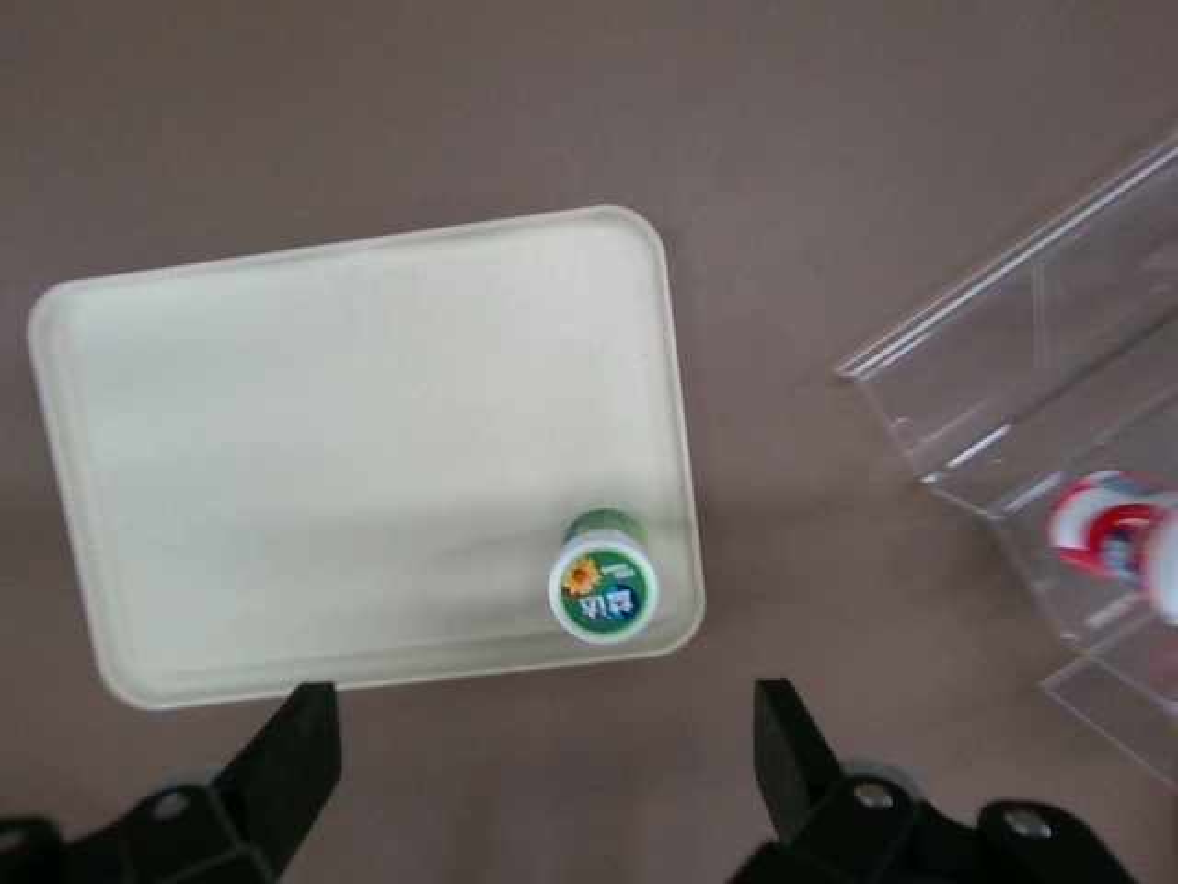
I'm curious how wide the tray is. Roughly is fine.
0.28 m.
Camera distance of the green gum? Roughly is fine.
0.33 m.
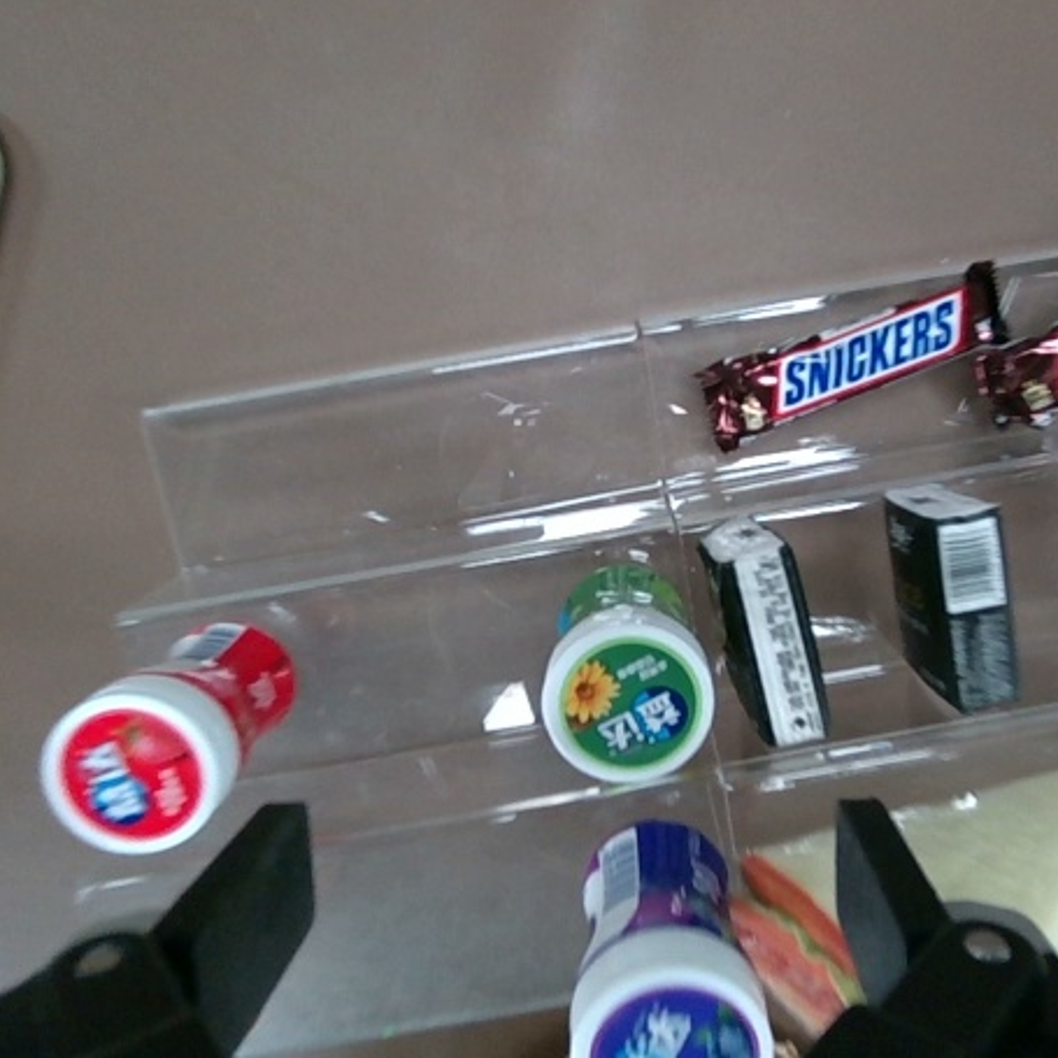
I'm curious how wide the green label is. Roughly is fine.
0.04 m.
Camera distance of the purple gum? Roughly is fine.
0.23 m.
